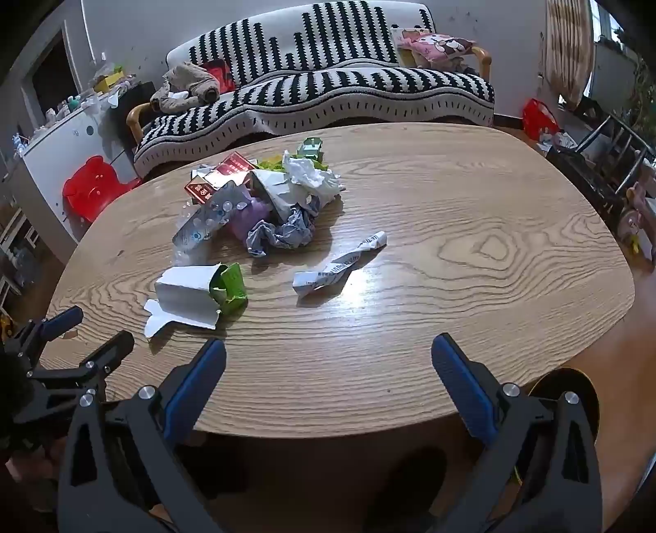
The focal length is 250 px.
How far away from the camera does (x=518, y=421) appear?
0.048 meters

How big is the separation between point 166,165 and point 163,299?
38.16 inches

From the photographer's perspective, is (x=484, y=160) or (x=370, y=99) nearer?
(x=484, y=160)

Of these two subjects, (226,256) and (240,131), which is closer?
(226,256)

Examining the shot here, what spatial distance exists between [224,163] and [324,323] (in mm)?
254

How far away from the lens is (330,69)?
100.5 centimetres

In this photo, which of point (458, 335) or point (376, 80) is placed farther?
point (376, 80)

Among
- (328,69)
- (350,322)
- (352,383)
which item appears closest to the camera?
(352,383)

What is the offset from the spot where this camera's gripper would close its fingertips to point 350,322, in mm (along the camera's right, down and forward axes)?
(17, 10, 86)

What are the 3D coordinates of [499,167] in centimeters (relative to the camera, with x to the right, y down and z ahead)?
(29.9, -17.9, 34.1)

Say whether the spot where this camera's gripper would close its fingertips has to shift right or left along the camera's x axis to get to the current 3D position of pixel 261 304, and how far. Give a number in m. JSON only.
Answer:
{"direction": "left", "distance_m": 0.068}

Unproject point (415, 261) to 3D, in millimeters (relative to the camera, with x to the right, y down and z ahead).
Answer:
(87, -7, 245)

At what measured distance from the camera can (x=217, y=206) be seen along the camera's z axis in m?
0.255

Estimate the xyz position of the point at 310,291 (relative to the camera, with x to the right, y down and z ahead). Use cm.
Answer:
(-1.8, 2.1, 23.5)

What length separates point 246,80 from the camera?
1.033 metres

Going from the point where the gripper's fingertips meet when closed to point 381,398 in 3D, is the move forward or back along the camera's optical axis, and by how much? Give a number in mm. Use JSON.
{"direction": "forward", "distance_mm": 42}

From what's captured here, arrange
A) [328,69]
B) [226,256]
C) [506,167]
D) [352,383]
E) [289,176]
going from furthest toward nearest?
[328,69], [506,167], [226,256], [289,176], [352,383]

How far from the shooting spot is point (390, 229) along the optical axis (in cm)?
27.7

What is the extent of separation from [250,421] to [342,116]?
95.8 cm

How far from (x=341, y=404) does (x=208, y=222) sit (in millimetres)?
232

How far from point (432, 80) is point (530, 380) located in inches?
41.19

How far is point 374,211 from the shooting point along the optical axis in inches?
11.75

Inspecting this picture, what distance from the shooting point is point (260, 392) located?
0.608 ft

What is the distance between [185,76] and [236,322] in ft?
4.555

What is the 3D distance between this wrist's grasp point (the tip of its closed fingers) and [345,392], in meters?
0.078

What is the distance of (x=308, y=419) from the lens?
0.551 feet

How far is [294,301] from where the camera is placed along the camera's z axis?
0.237 m
